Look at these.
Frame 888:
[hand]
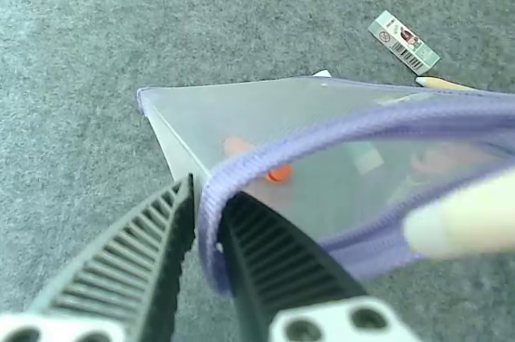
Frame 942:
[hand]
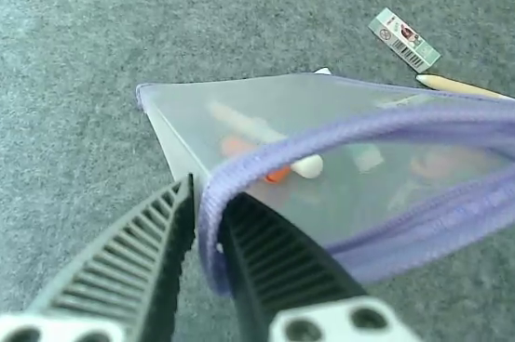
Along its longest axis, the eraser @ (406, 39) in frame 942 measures 6 cm.
